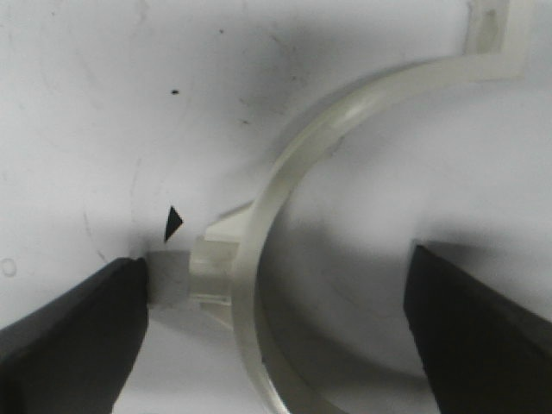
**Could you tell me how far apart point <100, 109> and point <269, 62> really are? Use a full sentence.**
The vector from point <100, 109> to point <269, 62> has a length of 1.9 inches.

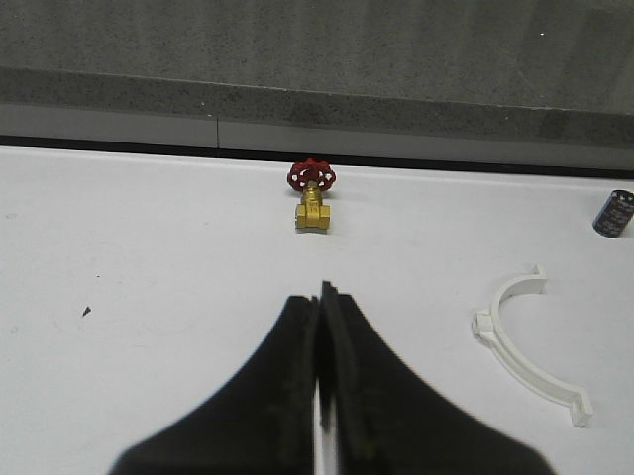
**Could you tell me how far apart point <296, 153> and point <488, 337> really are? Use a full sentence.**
The vector from point <296, 153> to point <488, 337> has a length of 12.1 inches.

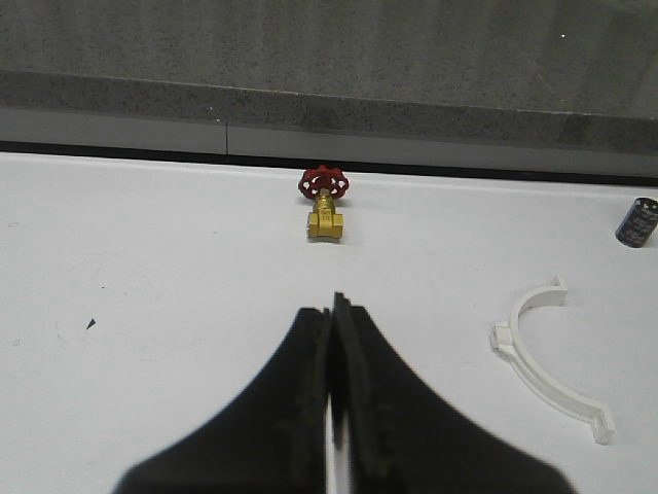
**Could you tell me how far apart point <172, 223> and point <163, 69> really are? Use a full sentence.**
The vector from point <172, 223> to point <163, 69> has a length of 6.6 inches.

